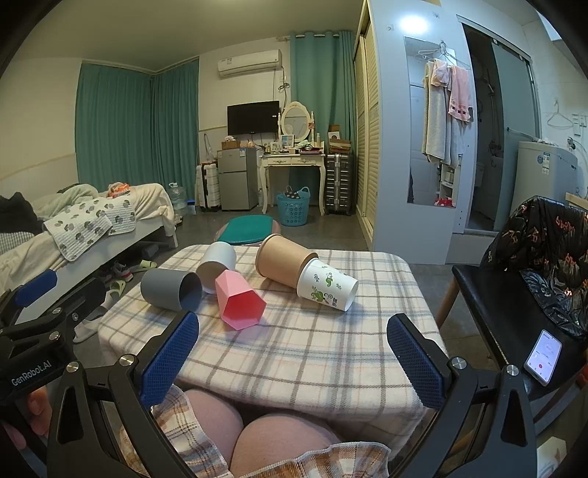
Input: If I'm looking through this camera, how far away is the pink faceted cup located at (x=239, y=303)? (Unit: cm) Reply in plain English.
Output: Its depth is about 30.9 centimetres.
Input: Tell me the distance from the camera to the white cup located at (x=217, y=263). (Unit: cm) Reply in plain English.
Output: Maybe 38.2 centimetres.
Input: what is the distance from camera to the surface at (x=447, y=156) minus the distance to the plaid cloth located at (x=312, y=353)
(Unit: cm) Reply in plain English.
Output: It's 83.1 centimetres farther away.
